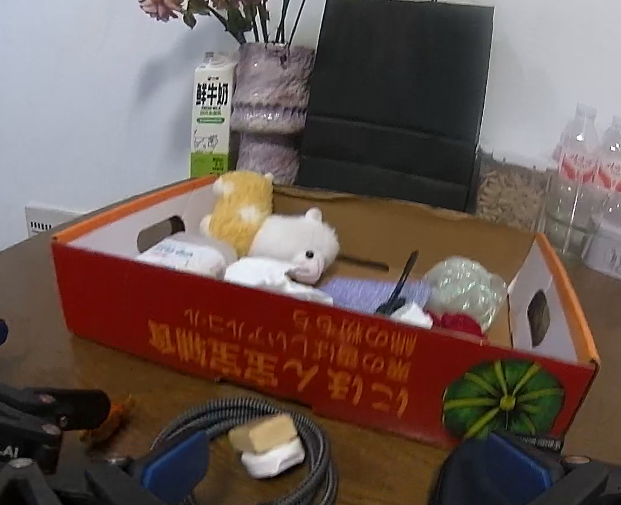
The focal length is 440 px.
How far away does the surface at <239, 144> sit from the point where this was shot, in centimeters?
I'd say 76.6 centimeters.

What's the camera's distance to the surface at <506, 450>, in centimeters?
Approximately 10.3 centimeters.

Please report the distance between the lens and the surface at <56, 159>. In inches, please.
Depth: 42.3 inches.

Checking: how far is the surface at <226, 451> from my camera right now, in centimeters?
I'd say 19.9 centimeters.

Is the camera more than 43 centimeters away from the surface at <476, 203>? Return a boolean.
True

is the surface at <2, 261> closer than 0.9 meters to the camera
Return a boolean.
True

